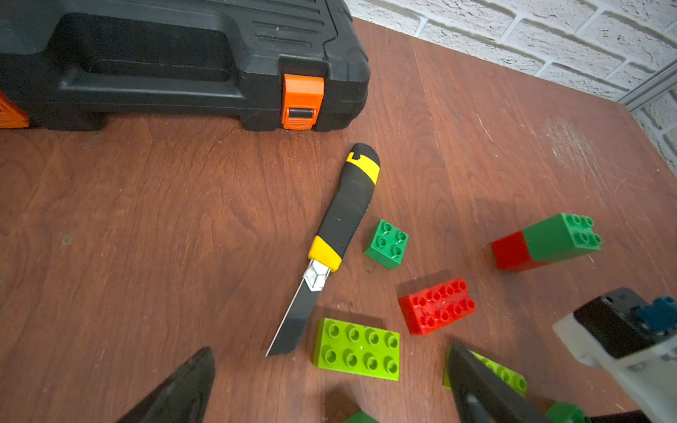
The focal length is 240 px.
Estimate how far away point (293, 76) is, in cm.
20.7
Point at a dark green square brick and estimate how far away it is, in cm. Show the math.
Location: (386, 243)
Edge pixels: (377, 262), (397, 228)
Apparent size = sqrt((397 - 377)^2 + (262 - 228)^2) = 39 px
Actual size ≈ 3.6 cm
Depth = focal length * actual size / apparent size = 240 * 3.6 / 39 = 22.2 cm
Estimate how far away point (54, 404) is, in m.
0.14
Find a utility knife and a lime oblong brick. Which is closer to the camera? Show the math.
Utility knife: at (341, 220), depth ≈ 22.1 cm
Lime oblong brick: at (357, 349), depth ≈ 17.7 cm
Comparison: 17.7 < 22.1
Closer to the camera: lime oblong brick
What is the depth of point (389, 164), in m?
0.29
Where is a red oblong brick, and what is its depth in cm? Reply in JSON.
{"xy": [435, 305], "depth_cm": 21.2}
